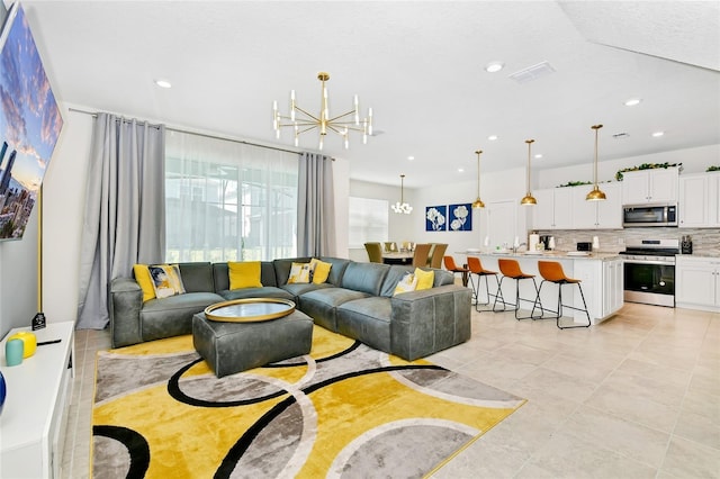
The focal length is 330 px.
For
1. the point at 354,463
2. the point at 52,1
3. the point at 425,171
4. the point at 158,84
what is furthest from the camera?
the point at 425,171

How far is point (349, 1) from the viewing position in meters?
2.15

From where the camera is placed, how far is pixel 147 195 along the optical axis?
435 cm

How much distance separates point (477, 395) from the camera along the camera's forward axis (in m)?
2.44

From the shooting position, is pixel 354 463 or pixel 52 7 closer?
pixel 354 463

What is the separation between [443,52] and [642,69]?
187cm

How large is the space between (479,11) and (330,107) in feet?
6.75

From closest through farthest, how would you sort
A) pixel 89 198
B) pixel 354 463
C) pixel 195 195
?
1. pixel 354 463
2. pixel 89 198
3. pixel 195 195

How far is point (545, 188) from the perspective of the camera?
24.6ft

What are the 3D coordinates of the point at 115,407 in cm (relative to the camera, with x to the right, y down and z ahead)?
(-166, 114, 224)

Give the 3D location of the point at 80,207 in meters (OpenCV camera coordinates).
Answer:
(-3.44, -0.39, 4.08)

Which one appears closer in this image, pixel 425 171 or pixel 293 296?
pixel 293 296

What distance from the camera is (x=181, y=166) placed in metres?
4.69

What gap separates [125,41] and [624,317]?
6671 millimetres

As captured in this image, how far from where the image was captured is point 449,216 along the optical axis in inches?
371

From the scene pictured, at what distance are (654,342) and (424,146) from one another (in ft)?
13.3

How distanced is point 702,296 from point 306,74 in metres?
6.63

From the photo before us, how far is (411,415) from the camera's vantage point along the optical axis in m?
2.16

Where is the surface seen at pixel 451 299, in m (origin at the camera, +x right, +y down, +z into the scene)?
(0.95, 0.62, 3.44)

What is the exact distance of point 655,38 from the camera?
1.97 metres

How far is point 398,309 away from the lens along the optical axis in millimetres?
3154

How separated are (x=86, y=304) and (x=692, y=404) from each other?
5.87 m
